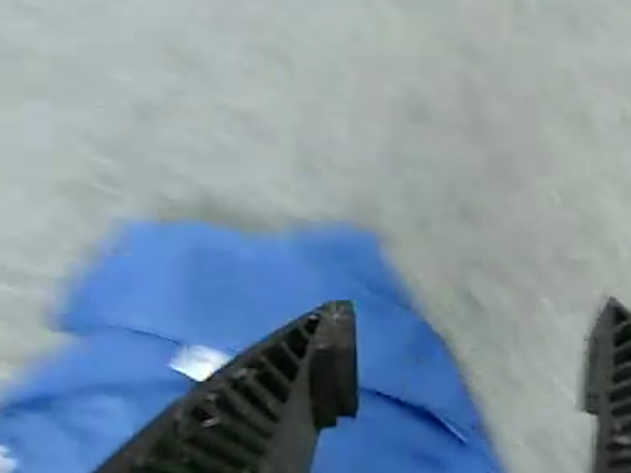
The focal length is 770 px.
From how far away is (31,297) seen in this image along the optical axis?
1.149 ft

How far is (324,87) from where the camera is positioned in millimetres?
393

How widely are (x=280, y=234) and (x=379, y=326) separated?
0.065 metres

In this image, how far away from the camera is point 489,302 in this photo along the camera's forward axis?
1.213 ft

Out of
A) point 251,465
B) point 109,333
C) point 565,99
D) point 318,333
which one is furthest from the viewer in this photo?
point 565,99

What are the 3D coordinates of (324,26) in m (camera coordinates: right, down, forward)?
(0.005, -0.110, 0.402)

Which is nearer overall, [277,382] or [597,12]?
[277,382]

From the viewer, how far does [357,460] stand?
33.4 cm

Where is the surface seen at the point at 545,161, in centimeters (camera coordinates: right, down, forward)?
(12.0, -3.9, 39.5)

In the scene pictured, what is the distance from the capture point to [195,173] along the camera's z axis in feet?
1.222

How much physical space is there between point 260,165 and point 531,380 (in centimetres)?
16.5

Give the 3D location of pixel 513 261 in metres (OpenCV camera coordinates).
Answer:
(0.098, 0.013, 0.377)

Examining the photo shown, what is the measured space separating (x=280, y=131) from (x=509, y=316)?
144 millimetres

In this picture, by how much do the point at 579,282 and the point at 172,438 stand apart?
317 millimetres

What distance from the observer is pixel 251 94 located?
38.7cm

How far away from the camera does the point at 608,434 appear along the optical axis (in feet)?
0.310

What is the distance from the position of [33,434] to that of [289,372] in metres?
0.244

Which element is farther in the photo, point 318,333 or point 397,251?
point 397,251

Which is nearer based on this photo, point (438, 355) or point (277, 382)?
point (277, 382)

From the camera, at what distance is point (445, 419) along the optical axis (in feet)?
1.126

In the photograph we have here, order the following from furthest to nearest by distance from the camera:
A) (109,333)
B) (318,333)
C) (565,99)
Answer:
1. (565,99)
2. (109,333)
3. (318,333)

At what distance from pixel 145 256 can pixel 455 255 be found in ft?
0.477

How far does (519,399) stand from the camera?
1.173 feet
